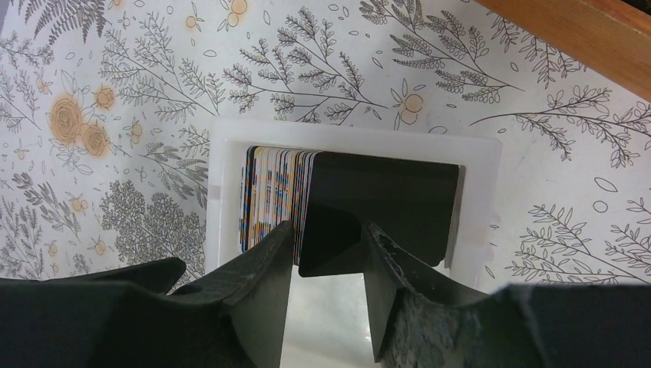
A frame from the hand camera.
The camera depth at pixel (579, 201) is 6.7 inches.
Along the camera's viewing axis, pixel (193, 54) is 9.6 inches out.
Subtracting the depth of pixel (329, 235) from that of pixel (332, 41) gives 2.5 inches.
Measured from the camera, the closer of pixel (142, 273) and pixel (143, 131) is pixel (142, 273).
Pixel (242, 261) has a depth from the camera of 3.8 inches.
A straight line from pixel (143, 131) to pixel (142, 273) would be 4.6 inches long.
distance from pixel (242, 261) to pixel (579, 201) is roughly 6.8 inches
